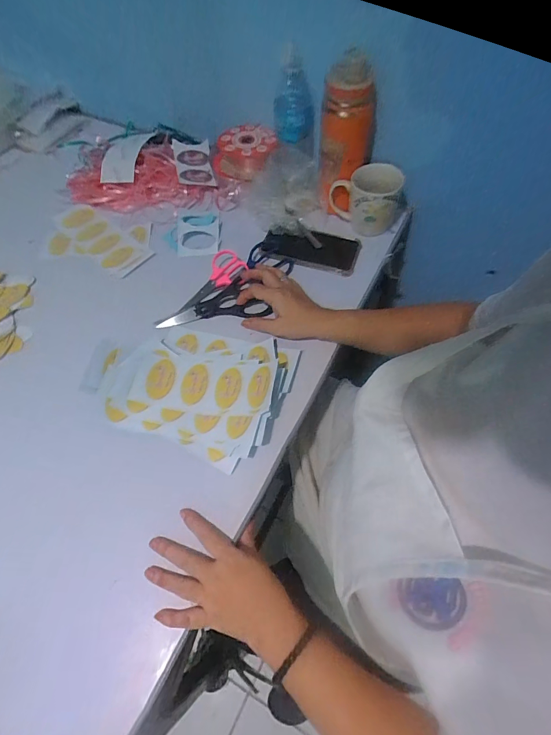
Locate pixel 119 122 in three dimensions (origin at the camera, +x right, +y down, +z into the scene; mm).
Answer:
(-393, -617, 927)

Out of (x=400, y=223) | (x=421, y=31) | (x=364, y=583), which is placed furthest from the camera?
(x=400, y=223)

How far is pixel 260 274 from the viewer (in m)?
0.56

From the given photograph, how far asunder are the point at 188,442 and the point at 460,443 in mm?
331

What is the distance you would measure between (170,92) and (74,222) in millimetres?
333

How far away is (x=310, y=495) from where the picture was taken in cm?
61.5

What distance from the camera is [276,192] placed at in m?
0.64

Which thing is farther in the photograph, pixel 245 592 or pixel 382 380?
pixel 245 592

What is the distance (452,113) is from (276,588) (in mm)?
619

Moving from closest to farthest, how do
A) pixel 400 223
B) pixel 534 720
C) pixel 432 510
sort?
pixel 534 720
pixel 432 510
pixel 400 223

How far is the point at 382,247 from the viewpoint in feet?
2.14

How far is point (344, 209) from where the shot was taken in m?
0.65

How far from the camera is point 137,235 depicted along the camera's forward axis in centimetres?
70.1

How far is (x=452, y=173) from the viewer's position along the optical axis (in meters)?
0.58

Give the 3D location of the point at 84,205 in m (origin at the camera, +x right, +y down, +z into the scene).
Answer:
(-0.390, -0.331, 0.751)

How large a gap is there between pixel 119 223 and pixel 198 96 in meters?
0.29

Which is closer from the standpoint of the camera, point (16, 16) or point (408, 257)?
point (408, 257)

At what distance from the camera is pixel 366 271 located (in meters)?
0.67

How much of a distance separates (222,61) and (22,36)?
0.64 meters

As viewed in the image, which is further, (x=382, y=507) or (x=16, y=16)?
(x=16, y=16)

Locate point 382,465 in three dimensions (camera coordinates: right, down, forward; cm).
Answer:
(8.8, 8.0, 30.1)

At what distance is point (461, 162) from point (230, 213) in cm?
39.6

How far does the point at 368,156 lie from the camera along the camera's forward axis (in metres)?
0.58
